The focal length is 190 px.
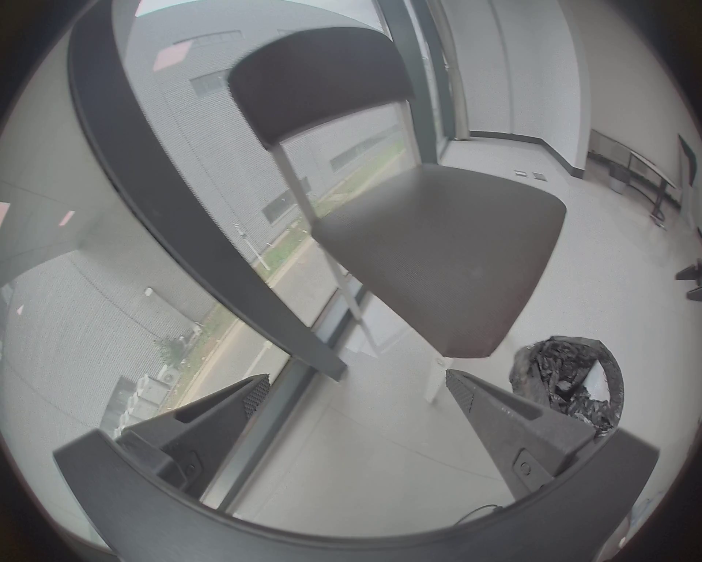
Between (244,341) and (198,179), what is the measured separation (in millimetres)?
401

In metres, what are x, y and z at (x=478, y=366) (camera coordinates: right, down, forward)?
(0.377, 0.251, 0.467)

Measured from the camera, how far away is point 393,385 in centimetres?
51.6

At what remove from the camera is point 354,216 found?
1.073ft

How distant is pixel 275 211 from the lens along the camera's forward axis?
454mm

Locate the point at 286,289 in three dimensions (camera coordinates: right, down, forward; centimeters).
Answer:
(-19.3, 2.4, 54.9)

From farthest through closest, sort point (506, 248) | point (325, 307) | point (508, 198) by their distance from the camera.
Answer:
point (325, 307) > point (508, 198) > point (506, 248)

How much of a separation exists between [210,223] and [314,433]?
1.969 feet

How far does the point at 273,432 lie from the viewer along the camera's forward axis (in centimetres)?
46.0

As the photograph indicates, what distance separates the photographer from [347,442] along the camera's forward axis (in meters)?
0.435

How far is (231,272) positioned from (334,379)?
460mm

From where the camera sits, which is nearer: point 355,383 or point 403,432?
point 403,432

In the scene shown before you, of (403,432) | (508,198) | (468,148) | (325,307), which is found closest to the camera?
(508,198)

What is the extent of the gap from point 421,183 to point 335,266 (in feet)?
0.907

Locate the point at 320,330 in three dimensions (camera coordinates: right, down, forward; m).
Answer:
(-0.107, 0.170, 0.647)

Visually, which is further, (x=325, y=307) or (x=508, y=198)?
(x=325, y=307)

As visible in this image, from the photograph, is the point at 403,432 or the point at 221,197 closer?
the point at 221,197

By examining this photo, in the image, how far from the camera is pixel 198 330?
0.344 meters

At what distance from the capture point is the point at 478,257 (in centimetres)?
19.1

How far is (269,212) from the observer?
1.447 ft

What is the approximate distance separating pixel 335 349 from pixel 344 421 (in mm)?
242

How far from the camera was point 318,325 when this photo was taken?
65.8 cm

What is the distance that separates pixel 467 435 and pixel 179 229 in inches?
27.86
